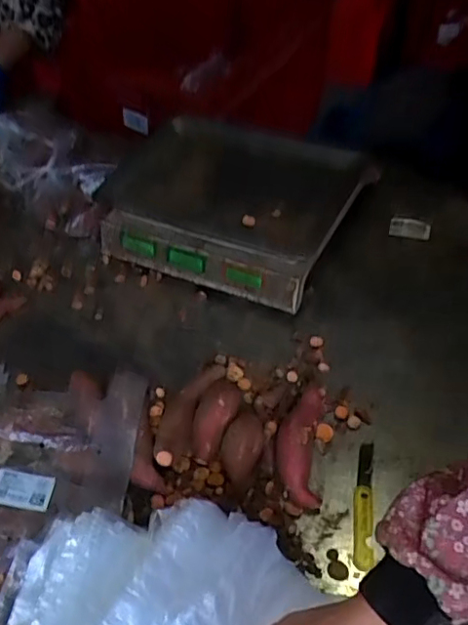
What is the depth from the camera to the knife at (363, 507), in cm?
62.0
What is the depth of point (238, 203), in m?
0.80
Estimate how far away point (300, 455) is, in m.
0.62
